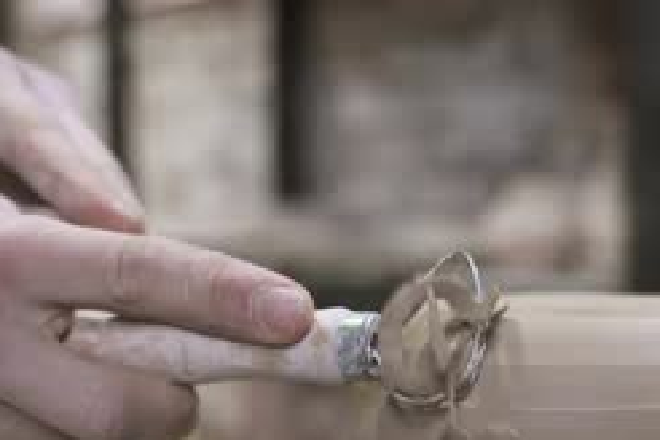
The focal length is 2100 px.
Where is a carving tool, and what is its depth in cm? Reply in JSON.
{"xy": [317, 350], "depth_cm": 64.6}
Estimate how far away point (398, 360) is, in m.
0.644
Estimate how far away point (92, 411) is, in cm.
65.9
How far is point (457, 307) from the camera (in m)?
0.652
